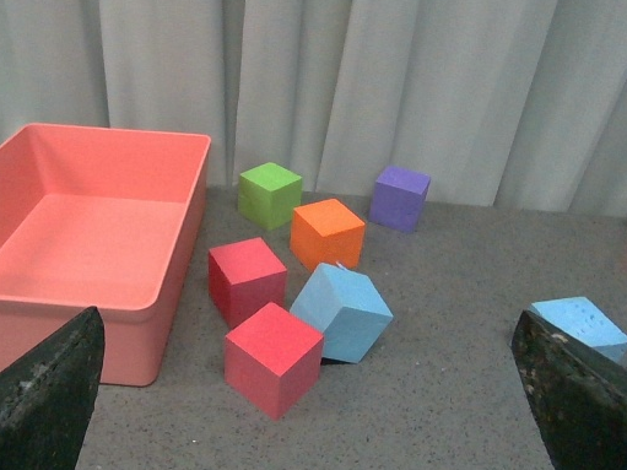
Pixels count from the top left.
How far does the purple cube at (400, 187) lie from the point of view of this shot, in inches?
24.7

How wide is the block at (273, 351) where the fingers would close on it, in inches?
3.3

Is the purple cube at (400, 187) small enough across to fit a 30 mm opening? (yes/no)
No.

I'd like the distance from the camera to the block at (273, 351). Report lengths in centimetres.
39.0

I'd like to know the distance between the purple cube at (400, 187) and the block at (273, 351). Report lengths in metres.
0.330

